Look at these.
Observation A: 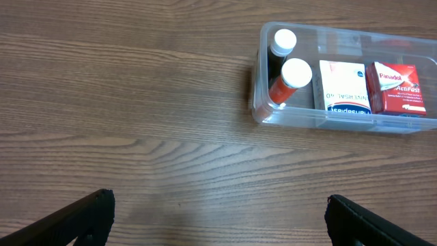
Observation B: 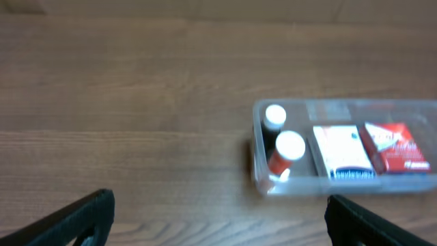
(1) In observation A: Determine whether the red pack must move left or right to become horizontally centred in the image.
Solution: left
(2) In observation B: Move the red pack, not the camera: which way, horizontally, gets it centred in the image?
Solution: left
